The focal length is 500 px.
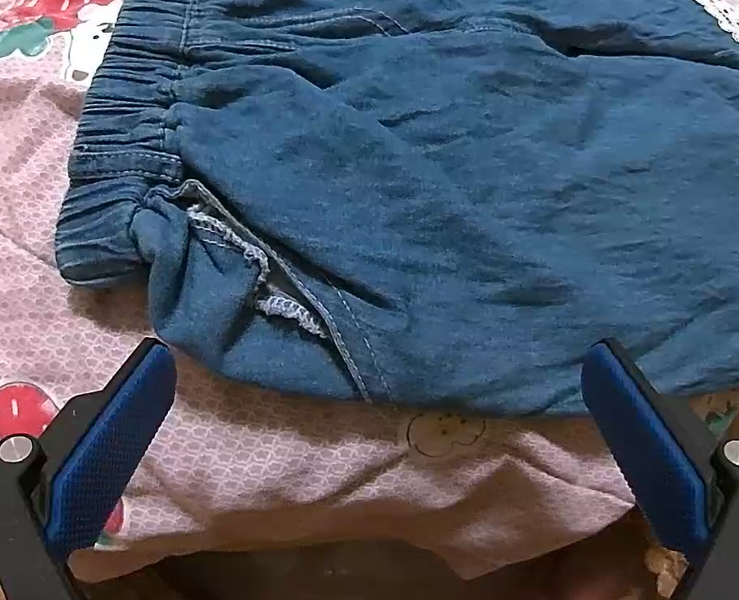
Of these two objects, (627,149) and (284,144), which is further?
(627,149)

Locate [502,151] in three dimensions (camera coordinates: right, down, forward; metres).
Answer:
(0.051, -0.056, 0.181)

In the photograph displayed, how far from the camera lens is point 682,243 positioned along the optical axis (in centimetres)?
18.1

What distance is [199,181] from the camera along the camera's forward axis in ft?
0.480

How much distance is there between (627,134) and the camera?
19.8 centimetres

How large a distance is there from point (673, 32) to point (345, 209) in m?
0.250

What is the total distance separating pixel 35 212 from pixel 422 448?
16.4 cm

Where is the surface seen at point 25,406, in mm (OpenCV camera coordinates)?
(-117, 42, 142)

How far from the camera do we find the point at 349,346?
0.141 meters

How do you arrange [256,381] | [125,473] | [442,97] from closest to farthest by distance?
[125,473], [256,381], [442,97]

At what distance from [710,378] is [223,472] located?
0.607ft

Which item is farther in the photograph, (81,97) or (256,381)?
(81,97)

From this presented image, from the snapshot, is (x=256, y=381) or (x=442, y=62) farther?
(x=442, y=62)

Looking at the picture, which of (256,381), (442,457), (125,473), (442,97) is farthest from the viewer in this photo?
(442,97)

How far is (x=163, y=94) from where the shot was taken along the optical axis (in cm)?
15.8

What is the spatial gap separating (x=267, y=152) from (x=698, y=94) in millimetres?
232

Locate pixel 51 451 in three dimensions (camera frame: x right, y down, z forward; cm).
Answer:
(-5.3, 2.8, 7.1)

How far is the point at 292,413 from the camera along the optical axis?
0.155m

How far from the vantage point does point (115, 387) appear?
0.298ft

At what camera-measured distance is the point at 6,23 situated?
0.677 ft

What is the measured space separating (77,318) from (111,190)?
0.150ft

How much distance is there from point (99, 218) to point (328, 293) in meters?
0.075

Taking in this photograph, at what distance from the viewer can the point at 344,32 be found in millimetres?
204
